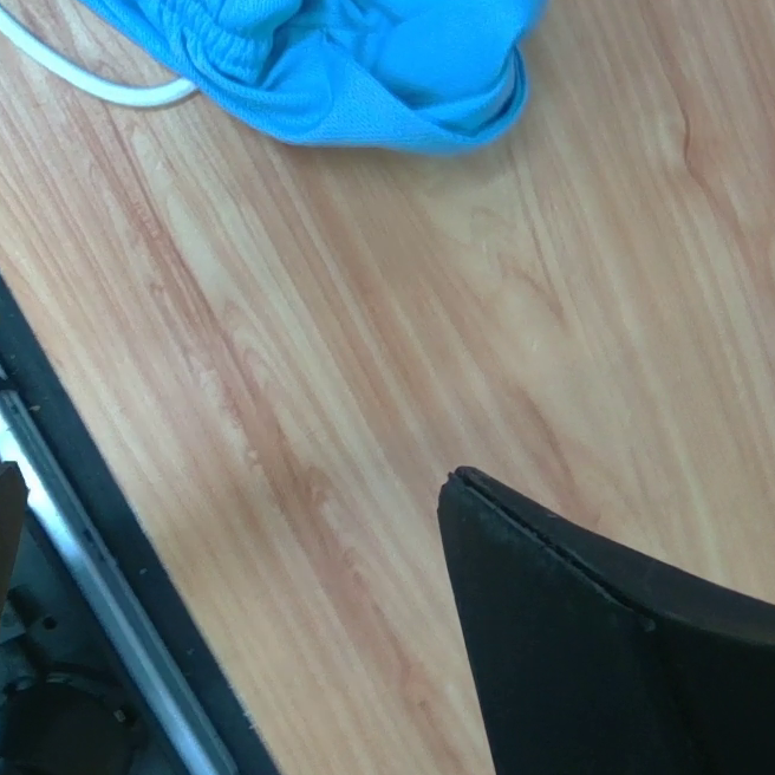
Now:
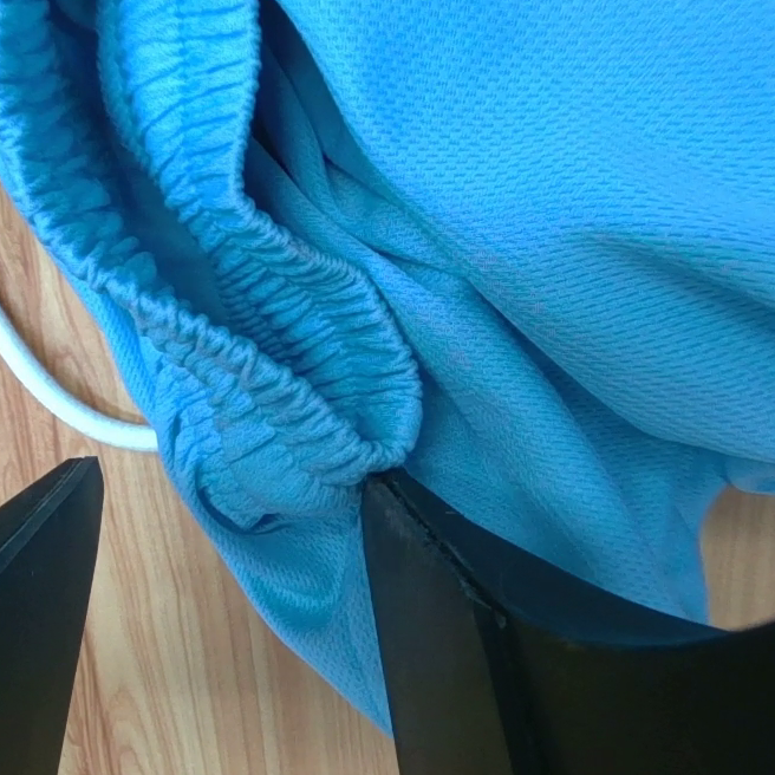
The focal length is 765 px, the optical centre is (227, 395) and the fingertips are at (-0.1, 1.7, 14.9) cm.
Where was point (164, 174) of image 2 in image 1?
out of view
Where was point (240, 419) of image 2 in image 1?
out of view
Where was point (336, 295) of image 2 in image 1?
out of view
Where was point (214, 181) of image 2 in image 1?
out of view
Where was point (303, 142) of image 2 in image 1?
out of view
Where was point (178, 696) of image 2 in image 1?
[269, 287]
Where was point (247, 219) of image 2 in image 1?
out of view
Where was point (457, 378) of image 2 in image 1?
out of view
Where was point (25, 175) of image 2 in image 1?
out of view
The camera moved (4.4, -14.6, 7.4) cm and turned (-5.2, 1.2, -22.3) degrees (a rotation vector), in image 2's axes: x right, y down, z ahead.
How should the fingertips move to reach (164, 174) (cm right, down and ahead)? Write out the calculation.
In image 1: out of view, so can't triangulate
Estimated depth ≈ 13.1 cm
Right of the camera = (x - centre x) · depth / focal length = (164 - 227) · 13.1 / 765 = -1.1 cm
Down from the camera = (y - centre y) · depth / focal length = (174 - 395) · 13.1 / 765 = -3.8 cm
Offset = (right, down, depth) - fingertips = (-1.1, -3.8, 13.1) - (-0.1, 1.7, 14.9) = (-1.0, -5.5, -1.8) cm
Between the fingers? no
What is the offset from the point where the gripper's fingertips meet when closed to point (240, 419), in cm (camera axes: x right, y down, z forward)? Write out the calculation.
In image 1: out of view, so can't triangulate
Estimated depth ≈ 14.6 cm
Right of the camera = (x - centre x) · depth / focal length = (240 - 227) · 14.6 / 765 = 0.2 cm
Down from the camera = (y - centre y) · depth / focal length = (419 - 395) · 14.6 / 765 = 0.5 cm
Offset = (right, down, depth) - fingertips = (0.2, 0.5, 14.6) - (-0.1, 1.7, 14.9) = (0.3, -1.2, -0.3) cm
Between the fingers? maybe
